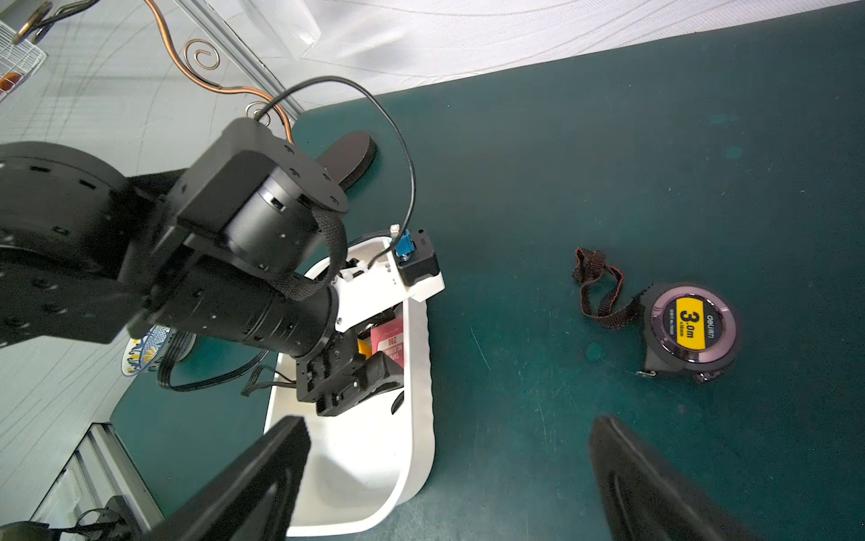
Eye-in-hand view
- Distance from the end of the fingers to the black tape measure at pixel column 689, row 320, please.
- 8.5 inches.
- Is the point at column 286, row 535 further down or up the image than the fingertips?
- Down.
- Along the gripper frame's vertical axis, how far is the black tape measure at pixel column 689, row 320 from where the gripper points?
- Down 1.7 inches.
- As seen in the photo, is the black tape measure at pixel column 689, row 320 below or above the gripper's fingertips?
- Above.
